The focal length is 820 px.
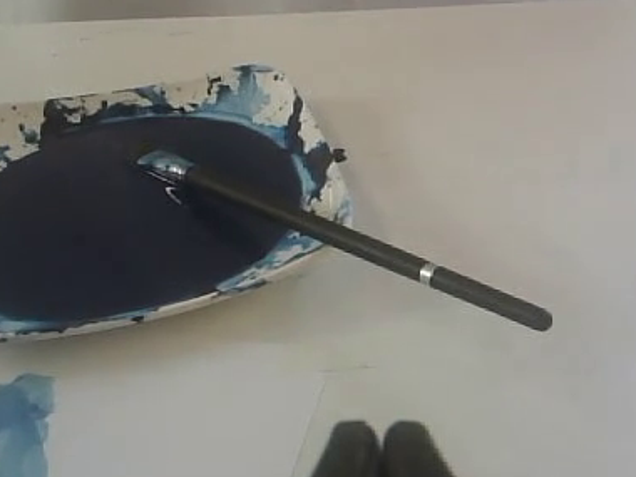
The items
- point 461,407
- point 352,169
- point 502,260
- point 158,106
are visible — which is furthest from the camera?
point 158,106

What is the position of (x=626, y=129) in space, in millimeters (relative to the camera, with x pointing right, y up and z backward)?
(191, 67, -505)

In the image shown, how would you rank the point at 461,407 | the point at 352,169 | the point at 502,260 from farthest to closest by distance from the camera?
1. the point at 352,169
2. the point at 502,260
3. the point at 461,407

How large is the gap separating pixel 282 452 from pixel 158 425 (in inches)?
2.12

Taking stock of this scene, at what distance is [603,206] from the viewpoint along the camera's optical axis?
43.6cm

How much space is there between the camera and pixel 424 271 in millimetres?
337

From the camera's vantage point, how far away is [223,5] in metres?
0.799

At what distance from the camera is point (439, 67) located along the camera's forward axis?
60.3 cm

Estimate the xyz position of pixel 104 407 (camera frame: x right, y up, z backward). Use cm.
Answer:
(-8.8, -7.0, -34.7)

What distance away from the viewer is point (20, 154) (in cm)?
52.6

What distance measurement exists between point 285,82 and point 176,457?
0.289 metres

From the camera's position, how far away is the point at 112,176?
49.6 centimetres

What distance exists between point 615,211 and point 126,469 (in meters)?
0.277

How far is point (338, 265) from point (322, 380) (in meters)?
0.081

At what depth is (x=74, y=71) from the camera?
2.136 feet

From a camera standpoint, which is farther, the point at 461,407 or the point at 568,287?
the point at 568,287

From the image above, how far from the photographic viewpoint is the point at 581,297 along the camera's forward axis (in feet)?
1.238

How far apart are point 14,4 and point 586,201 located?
608mm

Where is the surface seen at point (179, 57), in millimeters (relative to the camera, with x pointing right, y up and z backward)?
(-107, 141, -657)

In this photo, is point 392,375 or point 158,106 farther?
point 158,106

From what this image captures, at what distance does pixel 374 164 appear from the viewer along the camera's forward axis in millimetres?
493

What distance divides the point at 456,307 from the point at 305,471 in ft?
0.369

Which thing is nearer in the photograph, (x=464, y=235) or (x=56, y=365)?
(x=56, y=365)
